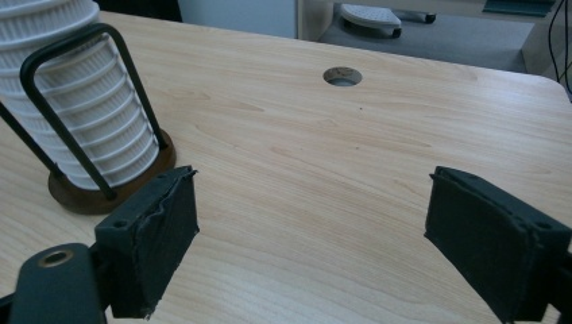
the depth at pixel (282, 56)?
Roughly 16.4 in.
I'd like the distance from the camera to pixel (169, 191).
Roughly 3.1 in.
Does pixel (525, 278) or pixel (358, 64) sit farther from the camera?
Pixel (358, 64).
Is pixel (163, 158) or pixel (43, 22) the nearer one?
Pixel (43, 22).
What depth would a depth sensor at the camera report for pixel (246, 176)?
Roughly 10.2 in.
